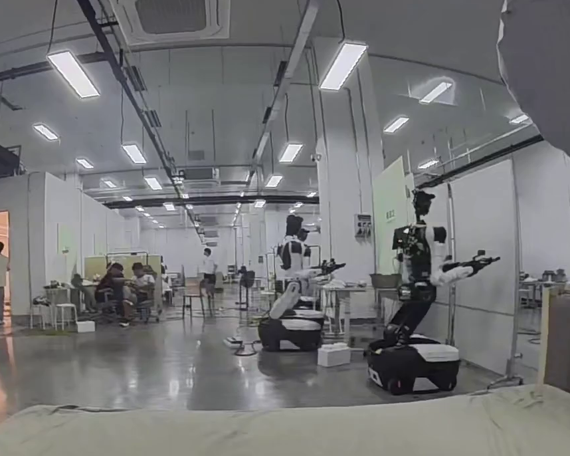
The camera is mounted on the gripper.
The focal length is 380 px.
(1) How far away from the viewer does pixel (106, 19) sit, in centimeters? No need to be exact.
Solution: That's 363 centimeters.
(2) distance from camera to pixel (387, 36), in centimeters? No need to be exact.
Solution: Estimated at 658 centimeters.
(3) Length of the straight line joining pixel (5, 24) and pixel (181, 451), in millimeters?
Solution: Approximately 6491 millimeters.
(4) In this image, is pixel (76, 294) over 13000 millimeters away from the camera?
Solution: no
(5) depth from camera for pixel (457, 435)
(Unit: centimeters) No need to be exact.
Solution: 87 centimeters or so.
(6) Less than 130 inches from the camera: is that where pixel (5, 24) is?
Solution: no
